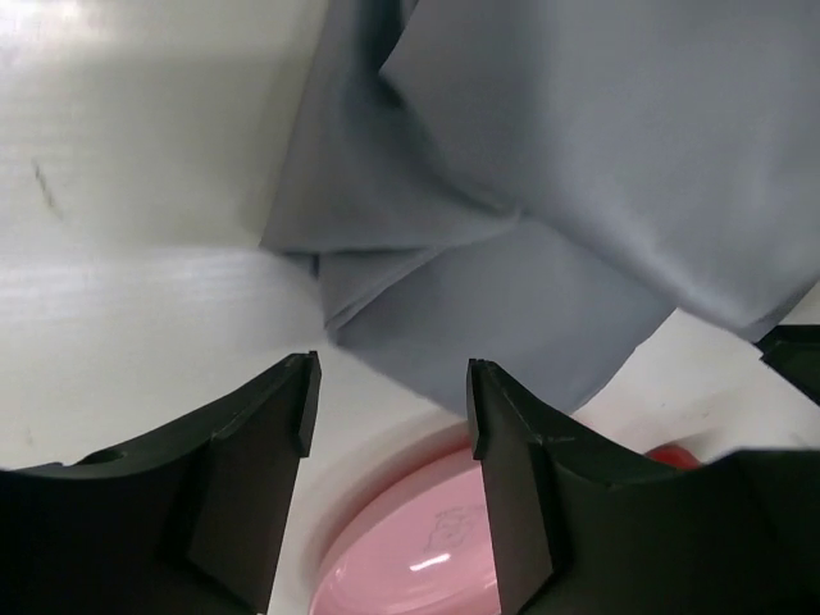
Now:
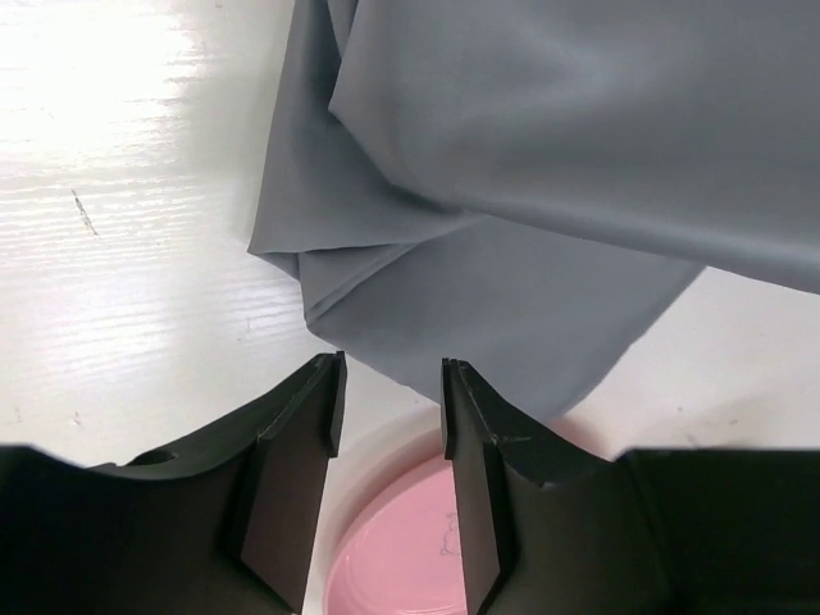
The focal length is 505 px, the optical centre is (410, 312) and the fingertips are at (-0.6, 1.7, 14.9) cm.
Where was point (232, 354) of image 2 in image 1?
[229, 359]
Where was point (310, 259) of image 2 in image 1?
[334, 260]
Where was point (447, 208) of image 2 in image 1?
[500, 208]
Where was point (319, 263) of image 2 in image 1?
[345, 264]
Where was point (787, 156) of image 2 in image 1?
out of view
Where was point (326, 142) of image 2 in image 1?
[370, 120]
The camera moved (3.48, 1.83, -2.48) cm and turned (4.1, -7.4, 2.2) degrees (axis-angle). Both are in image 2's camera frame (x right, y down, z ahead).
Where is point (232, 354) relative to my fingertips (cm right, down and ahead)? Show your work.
Match in image 1: (229, 359)
Lens distortion: small
With the camera's turn undone = (229, 359) rotated by (-4.1, 7.4, -2.2) degrees = (301, 399)
Disparity in x = 301 - 232 = 69 px
Pixels from centre = 301 - 410 = -109 px
Depth = (focal length * move right - pixels from centre * move ahead) / disparity = (505 * 3.48 - (-109) * (-2.48)) / 69 = (1757.4 - 270.32) / 69 = 1487.08 / 69 = 21.6 cm
Right of the camera = (x - centre x) * depth / focal length = (232 - 410) * 21.6 / 505 = -7.6 cm
Down from the camera = (y - centre y) * depth / focal length = (354 - 312) * 21.6 / 505 = 1.8 cm
Offset = (right, down, depth) - fingertips = (-7.6, 1.8, 21.6) - (-0.6, 1.7, 14.9) = (-7.0, 0.1, 6.7) cm
If I closed now, would that point be between the fingertips? no
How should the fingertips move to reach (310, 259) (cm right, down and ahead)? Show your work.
Match in image 1: (334, 260)
Lens distortion: small
With the camera's turn undone = (334, 260) rotated by (-4.1, 7.4, -2.2) degrees = (399, 298)
Disparity in x = 399 - 310 = 89 px
Pixels from centre = 399 - 410 = -11 px
Depth = (focal length * move right - pixels from centre * move ahead) / disparity = (505 * 3.48 - (-11) * (-2.48)) / 89 = (1757.4 - 27.28) / 89 = 1730.12 / 89 = 19.4 cm
Right of the camera = (x - centre x) * depth / focal length = (310 - 410) * 19.4 / 505 = -3.8 cm
Down from the camera = (y - centre y) * depth / focal length = (259 - 312) * 19.4 / 505 = -2.0 cm
Offset = (right, down, depth) - fingertips = (-3.8, -2.0, 19.4) - (-0.6, 1.7, 14.9) = (-3.2, -3.7, 4.5) cm
If I closed now, would that point be between the fingertips? no
